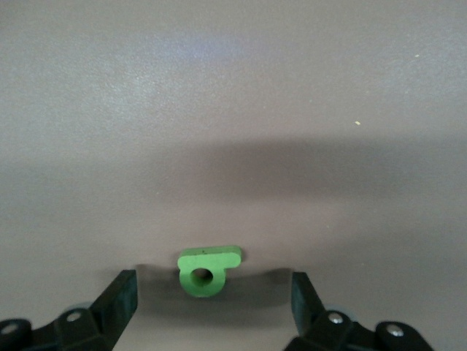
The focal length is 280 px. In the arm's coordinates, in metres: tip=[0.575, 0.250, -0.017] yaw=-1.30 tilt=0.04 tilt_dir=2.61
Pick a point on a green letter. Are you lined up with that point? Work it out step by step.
Green letter: pixel (206, 268)
Where the gripper would land: (216, 279)
Offset right in the picture ≈ -0.005 m
Offset up in the picture ≈ 0.013 m
Picture right, in the arm's axes = (cos(yaw), sin(yaw)) = (cos(-1.30), sin(-1.30)) = (0.267, -0.964)
Picture up, in the arm's axes = (-sin(yaw), cos(yaw)) = (0.964, 0.267)
Move = offset right × picture right + offset up × picture up = -0.005 × (0.267, -0.964) + 0.013 × (0.964, 0.267) = (0.011, 0.008) m
New position = tip + move = (0.575, 0.250) + (0.011, 0.008) = (0.586, 0.258) m
Distance to move = √(0.011² + 0.008²) = 0.014 m
Lined up (within 0.02 m)? 0.014 < 0.02, so yes
